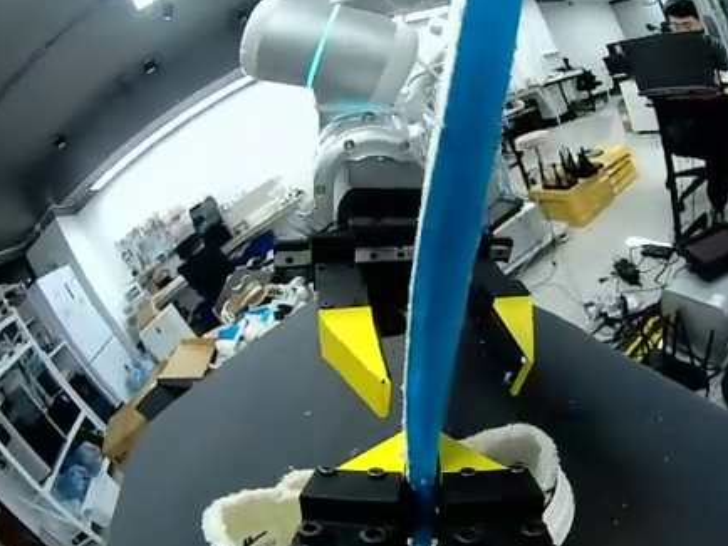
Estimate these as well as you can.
Which is farther out, the insole at (455,200) or the shoe at (262,526)?
The shoe is the more distant one.
is point (537,104) closer than 3 meters to the camera
Return a boolean.
False
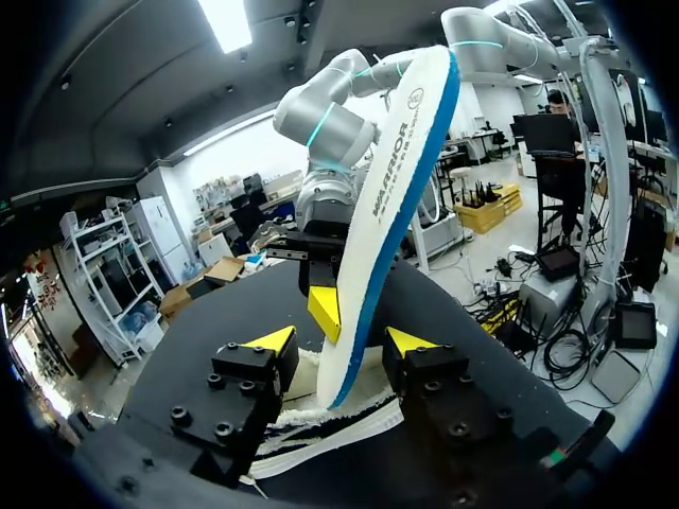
Which is farther out, point (341,395) or point (419,366)?
Point (341,395) is the more distant one.
is the insole at (388,191) closer than 0.06 meters to the camera
Return a boolean.
False
